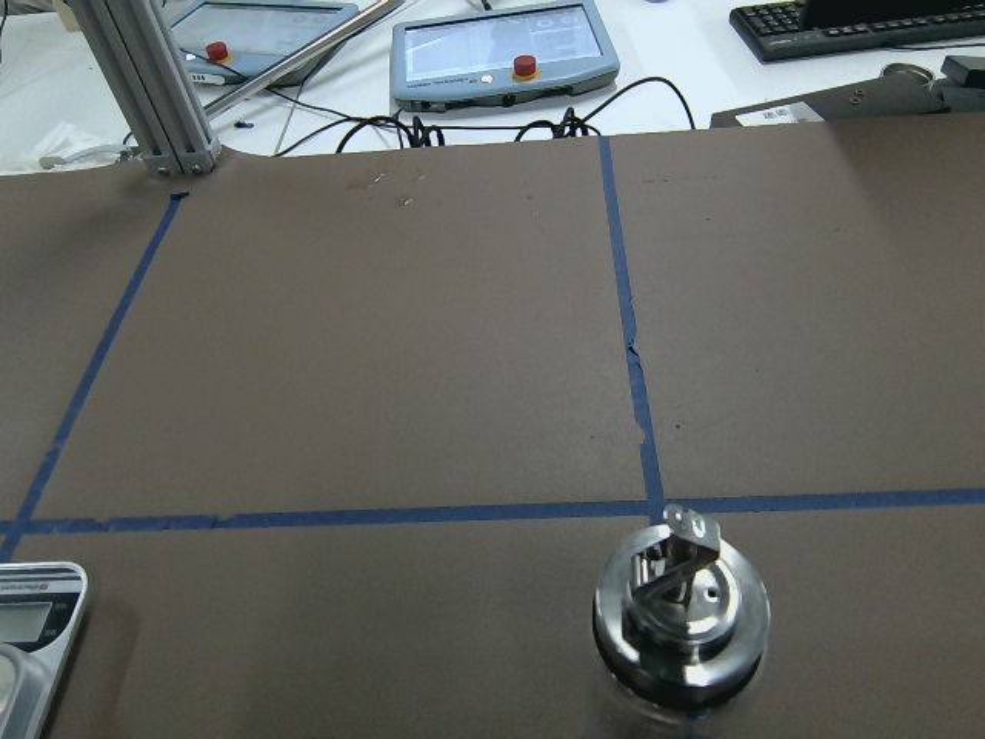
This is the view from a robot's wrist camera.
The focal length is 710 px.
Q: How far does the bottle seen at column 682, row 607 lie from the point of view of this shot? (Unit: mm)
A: About 205 millimeters.
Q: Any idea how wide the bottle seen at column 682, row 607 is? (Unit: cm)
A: About 5.5 centimeters.
